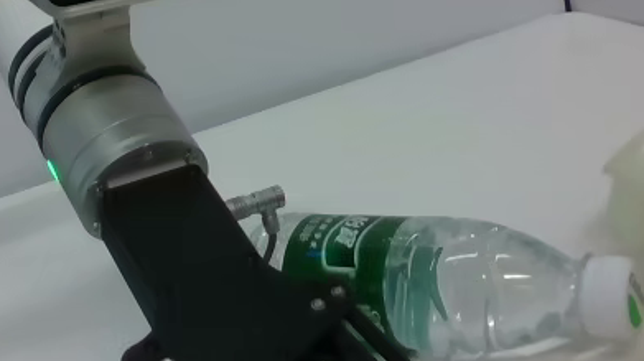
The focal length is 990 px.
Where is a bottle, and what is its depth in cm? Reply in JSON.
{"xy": [460, 289], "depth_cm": 41.4}
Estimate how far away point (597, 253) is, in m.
0.495
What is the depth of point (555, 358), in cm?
42.0
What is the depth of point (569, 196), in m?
0.560
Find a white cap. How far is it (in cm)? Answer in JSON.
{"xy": [610, 297], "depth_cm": 38.8}
